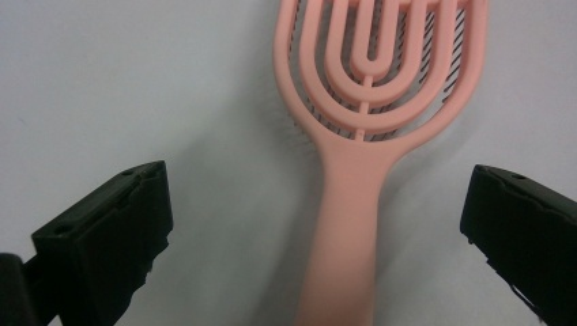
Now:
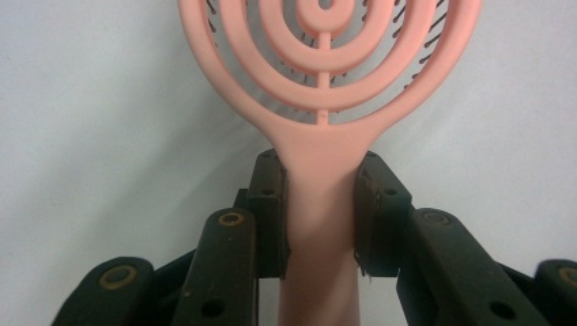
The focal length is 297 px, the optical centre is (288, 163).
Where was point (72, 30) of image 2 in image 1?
[140, 33]
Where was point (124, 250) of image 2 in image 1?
hidden
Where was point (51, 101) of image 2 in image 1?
[110, 89]
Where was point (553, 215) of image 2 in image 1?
out of view
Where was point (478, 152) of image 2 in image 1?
[525, 154]
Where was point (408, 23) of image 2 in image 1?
moved
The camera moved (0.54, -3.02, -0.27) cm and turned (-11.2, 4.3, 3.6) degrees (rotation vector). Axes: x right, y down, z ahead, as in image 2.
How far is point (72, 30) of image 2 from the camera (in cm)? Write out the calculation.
Same point in image 1: (140, 33)
Lens distortion: small
Without the rotation = (140, 33) rotated by (11.2, -4.3, -3.6) degrees = (80, -40)
Shift in y = -40 - 30 = -70 px
Pixels from centre = -40 - 163 = -203 px
Depth = (focal length * move down - pixels from centre * move ahead) / shift = (297 * (-3.02) - (-203) * (-0.27)) / (-70) = (-896.94 - 54.81) / (-70) = -951.75 / (-70) = 13.6 cm
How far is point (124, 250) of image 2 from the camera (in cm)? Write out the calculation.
Same point in image 1: hidden, so can't triangulate
Depth by eye ~ 13.4 cm
